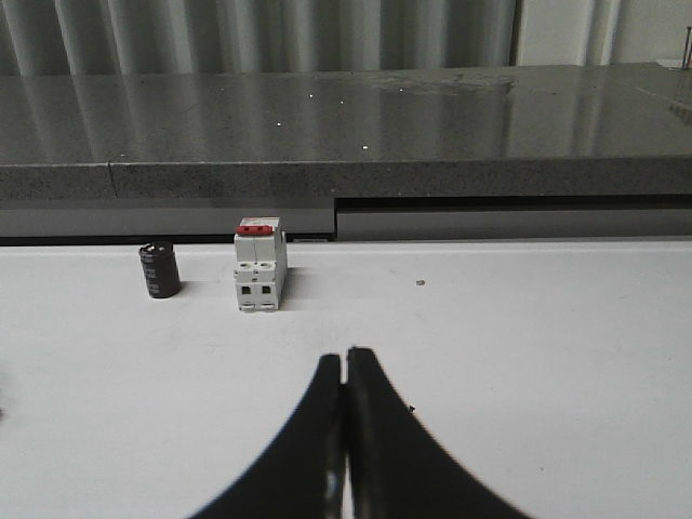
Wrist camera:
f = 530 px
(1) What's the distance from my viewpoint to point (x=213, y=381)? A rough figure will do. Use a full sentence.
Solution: The distance between the lens and point (x=213, y=381) is 16 inches.
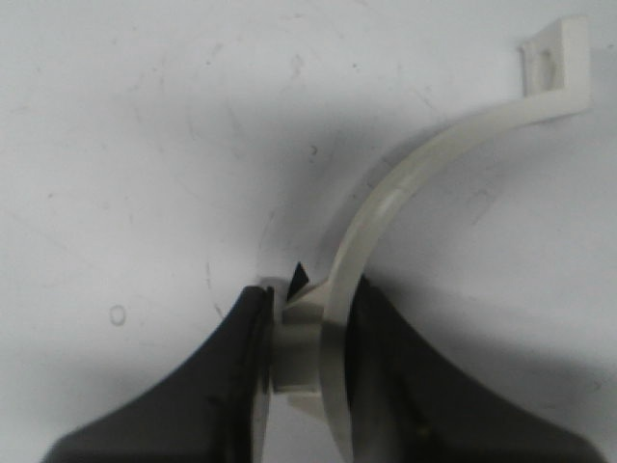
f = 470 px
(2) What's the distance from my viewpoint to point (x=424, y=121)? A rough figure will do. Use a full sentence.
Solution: The distance between the lens and point (x=424, y=121) is 5 inches.
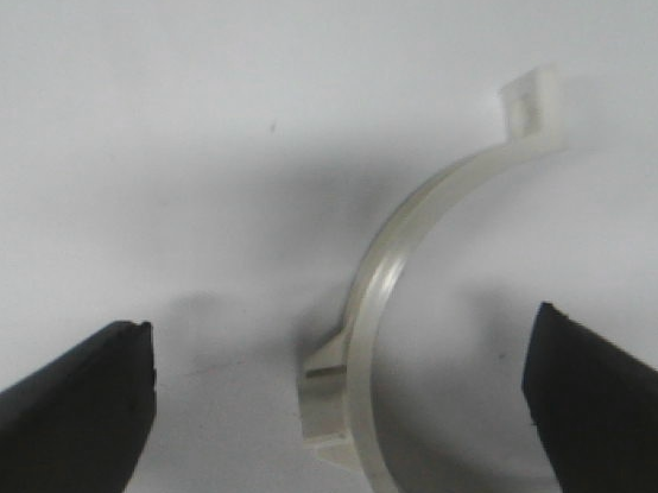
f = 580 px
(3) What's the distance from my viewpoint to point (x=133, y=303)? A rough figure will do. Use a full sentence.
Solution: The distance between the lens and point (x=133, y=303) is 6 inches.
